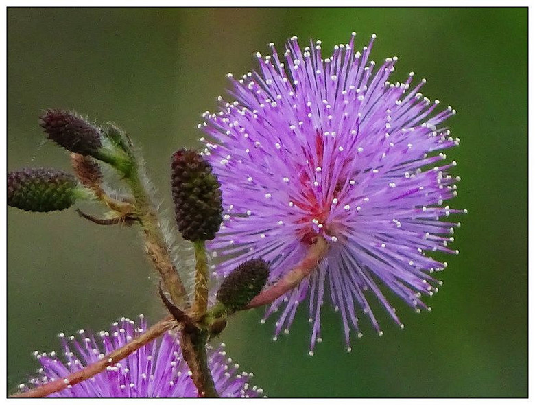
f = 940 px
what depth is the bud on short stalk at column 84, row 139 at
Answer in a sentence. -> Relative to the camera, the bud on short stalk at column 84, row 139 sits at a depth of 59 millimetres.
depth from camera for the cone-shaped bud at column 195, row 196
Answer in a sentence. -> By my estimate, the cone-shaped bud at column 195, row 196 is 54 millimetres from the camera.
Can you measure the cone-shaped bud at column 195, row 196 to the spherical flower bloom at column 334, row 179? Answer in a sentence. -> The distance from the cone-shaped bud at column 195, row 196 to the spherical flower bloom at column 334, row 179 is 14 millimetres.
